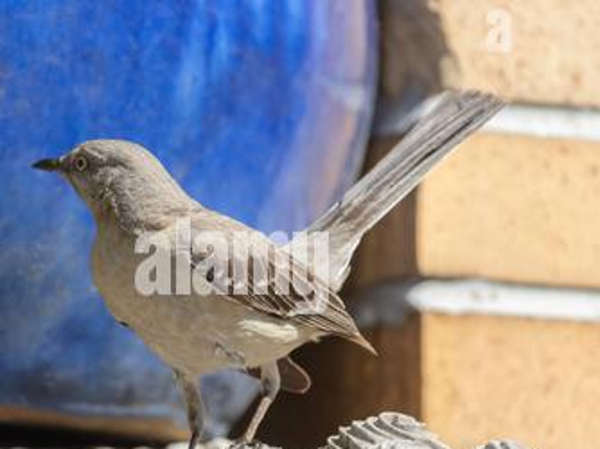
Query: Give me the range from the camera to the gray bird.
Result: Around 1.28 meters.
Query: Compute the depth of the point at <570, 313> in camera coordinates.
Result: Around 1.58 meters.
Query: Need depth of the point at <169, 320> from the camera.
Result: Around 1.26 meters.
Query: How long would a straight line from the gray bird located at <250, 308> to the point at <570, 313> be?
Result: Around 0.35 meters.
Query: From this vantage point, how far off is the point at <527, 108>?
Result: Around 1.61 meters.
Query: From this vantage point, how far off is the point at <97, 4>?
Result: Around 1.44 meters.
